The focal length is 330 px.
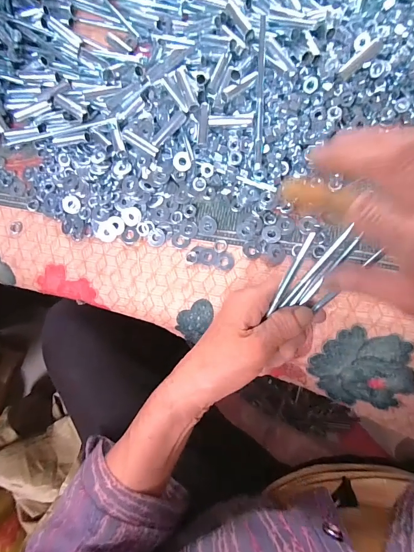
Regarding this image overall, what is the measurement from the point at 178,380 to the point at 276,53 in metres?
0.311

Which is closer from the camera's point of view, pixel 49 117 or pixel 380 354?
pixel 380 354

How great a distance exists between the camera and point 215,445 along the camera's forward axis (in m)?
0.419

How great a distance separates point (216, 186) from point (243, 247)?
0.069m

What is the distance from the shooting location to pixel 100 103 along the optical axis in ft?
1.195

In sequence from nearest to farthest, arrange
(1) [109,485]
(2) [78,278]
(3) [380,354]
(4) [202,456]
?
(1) [109,485] < (3) [380,354] < (2) [78,278] < (4) [202,456]

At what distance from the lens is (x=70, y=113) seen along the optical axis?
36.0 centimetres

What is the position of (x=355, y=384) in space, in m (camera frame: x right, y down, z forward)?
(0.141, 0.103, 0.319)

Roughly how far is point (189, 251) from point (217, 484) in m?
0.286

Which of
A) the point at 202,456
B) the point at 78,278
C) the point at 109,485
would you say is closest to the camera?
the point at 109,485

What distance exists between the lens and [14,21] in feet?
1.268

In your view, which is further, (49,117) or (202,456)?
(202,456)

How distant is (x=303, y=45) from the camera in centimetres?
31.8

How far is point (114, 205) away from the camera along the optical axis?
344mm

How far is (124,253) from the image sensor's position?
34.2cm

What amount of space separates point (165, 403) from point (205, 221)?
0.179 metres

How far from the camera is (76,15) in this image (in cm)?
39.6

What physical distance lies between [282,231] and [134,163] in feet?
0.557

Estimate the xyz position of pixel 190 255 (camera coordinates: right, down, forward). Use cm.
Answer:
(-1.7, -2.1, 33.1)

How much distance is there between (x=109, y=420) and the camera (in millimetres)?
354

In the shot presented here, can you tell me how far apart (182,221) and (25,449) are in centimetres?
57.5

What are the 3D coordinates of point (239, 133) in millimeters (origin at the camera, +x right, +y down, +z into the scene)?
(31, -142, 324)

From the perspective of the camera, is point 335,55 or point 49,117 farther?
point 49,117
